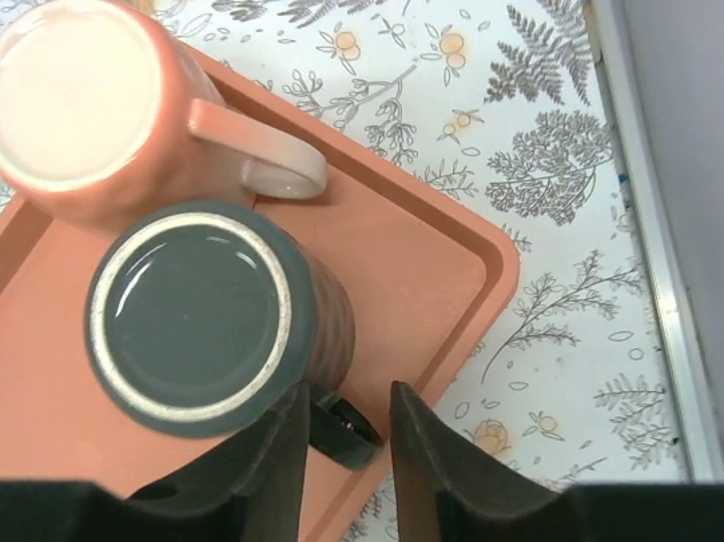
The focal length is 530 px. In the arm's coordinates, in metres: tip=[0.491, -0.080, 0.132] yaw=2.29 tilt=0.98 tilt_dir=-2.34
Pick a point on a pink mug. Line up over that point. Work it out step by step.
Pink mug: at (104, 123)
Spot straight below the gripper: (378, 387)
Gap right in the picture: about -0.088 m
Gap up in the picture: about 0.091 m
Picture right, in the arm's axes = (cos(yaw), sin(yaw)) = (cos(2.29), sin(2.29)) = (-0.659, 0.752)
Picture up, in the arm's axes = (-sin(yaw), cos(yaw)) = (-0.752, -0.659)
Move = gap right * picture right + gap up * picture up = -0.088 * (-0.659, 0.752) + 0.091 * (-0.752, -0.659) = (-0.010, -0.126) m
Goal = tip + move = (0.491, -0.080) + (-0.010, -0.126) = (0.481, -0.206) m
Distance to move = sqrt((-0.010)^2 + (-0.126)^2) = 0.126 m
Lined up already (within 0.02 m)? 0.126 >= 0.02, so no
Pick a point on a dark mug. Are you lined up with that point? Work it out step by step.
Dark mug: at (211, 313)
Spot straight below the gripper: (378, 387)
Gap right in the picture: about -0.048 m
Gap up in the picture: about 0.025 m
Picture right, in the arm's axes = (cos(yaw), sin(yaw)) = (cos(2.29), sin(2.29)) = (-0.659, 0.752)
Picture up, in the arm's axes = (-sin(yaw), cos(yaw)) = (-0.752, -0.659)
Move = gap right * picture right + gap up * picture up = -0.048 * (-0.659, 0.752) + 0.025 * (-0.752, -0.659) = (0.013, -0.053) m
Goal = tip + move = (0.491, -0.080) + (0.013, -0.053) = (0.504, -0.133) m
Distance to move = sqrt(0.013^2 + (-0.053)^2) = 0.055 m
Lined up (within 0.02 m)? 0.055 >= 0.02, so no
